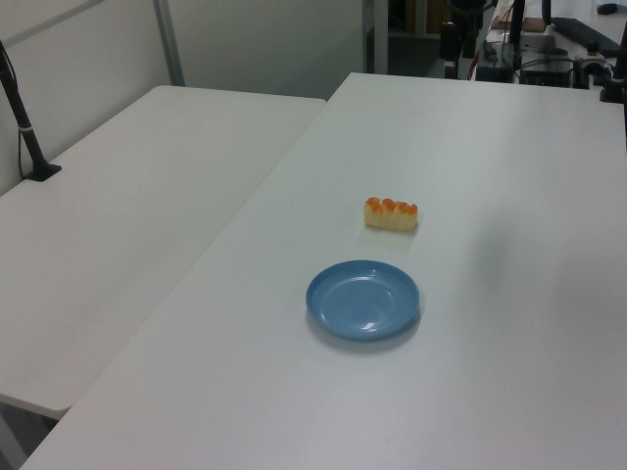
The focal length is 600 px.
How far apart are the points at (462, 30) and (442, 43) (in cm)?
4.7
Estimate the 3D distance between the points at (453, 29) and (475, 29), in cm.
10.2
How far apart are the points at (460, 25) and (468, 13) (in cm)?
3.5
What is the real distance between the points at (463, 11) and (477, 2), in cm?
2.5
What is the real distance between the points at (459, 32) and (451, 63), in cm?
5.0
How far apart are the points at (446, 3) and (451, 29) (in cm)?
5.2
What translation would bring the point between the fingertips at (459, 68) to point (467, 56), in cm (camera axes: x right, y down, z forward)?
2.1, -2.9, 2.6
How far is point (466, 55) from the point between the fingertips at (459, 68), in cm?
4.4
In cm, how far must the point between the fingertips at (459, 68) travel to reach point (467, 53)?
4.5
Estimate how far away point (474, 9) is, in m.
0.979
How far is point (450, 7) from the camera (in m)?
0.988
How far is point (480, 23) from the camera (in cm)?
107.8
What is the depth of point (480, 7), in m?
0.982
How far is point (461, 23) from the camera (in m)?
0.992
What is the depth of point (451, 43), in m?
0.987
